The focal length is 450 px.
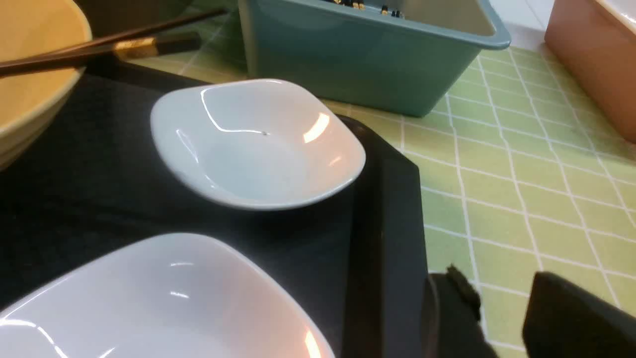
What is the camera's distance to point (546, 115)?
1.394 ft

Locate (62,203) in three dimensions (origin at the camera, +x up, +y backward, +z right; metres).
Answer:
(-0.010, -0.236, -0.133)

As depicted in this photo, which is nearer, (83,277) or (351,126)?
(83,277)

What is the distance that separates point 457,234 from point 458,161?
77 millimetres

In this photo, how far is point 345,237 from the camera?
257 mm

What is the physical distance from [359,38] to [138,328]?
0.229m

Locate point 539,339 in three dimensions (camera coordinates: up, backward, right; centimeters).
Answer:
(-4.0, -11.6, 5.7)

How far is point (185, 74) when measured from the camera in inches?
13.66

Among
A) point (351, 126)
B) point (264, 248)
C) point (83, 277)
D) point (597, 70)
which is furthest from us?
point (597, 70)

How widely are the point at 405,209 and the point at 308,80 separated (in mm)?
147

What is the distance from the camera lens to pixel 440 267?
0.264 meters

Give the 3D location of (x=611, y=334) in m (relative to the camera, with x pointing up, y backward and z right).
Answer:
(-0.030, -0.092, 0.060)

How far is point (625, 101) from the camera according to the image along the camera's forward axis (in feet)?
1.363

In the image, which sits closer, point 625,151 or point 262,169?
point 262,169

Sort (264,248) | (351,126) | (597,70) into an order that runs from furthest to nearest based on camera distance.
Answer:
(597,70) > (351,126) > (264,248)

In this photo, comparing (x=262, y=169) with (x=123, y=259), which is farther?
(x=262, y=169)

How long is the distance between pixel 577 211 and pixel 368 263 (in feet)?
0.596

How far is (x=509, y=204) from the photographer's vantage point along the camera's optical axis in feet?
1.031

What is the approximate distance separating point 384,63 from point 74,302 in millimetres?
252

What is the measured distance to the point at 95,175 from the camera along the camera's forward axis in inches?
9.99

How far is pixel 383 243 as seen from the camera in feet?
0.765

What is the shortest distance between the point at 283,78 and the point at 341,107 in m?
0.052

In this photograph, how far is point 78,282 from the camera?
0.176m
